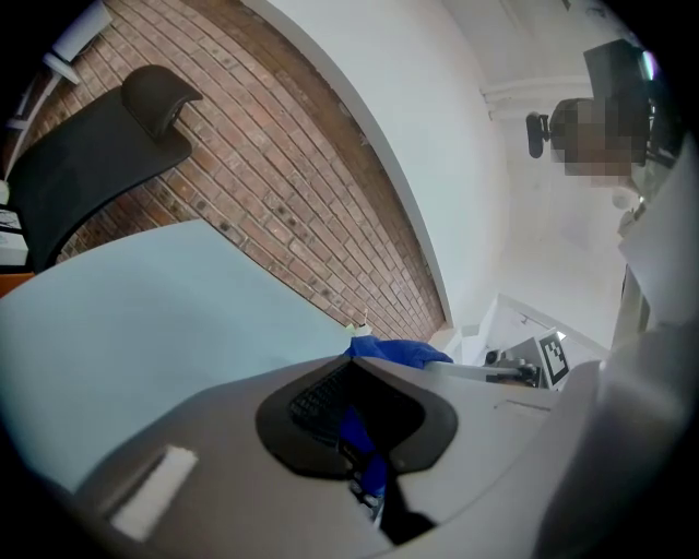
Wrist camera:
In this image, the depth of the cloth seen at (399, 351) is roughly 0.156 m.
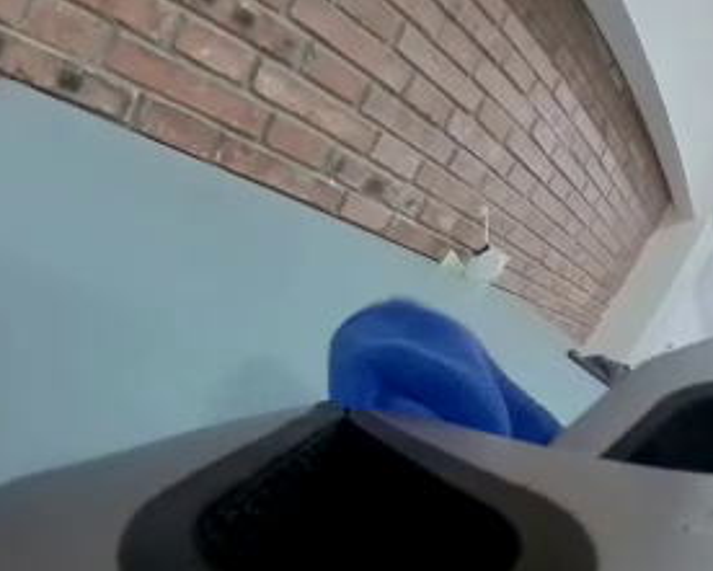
In this image, the depth of the point at (484, 202) is roughly 0.853 m.
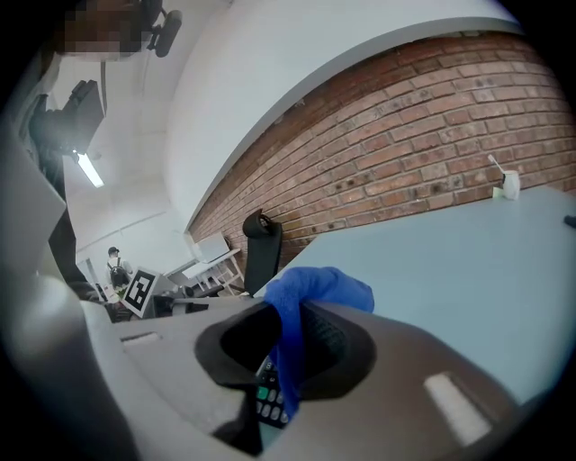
In this image, the depth of the cloth seen at (315, 287) is roughly 0.106 m.
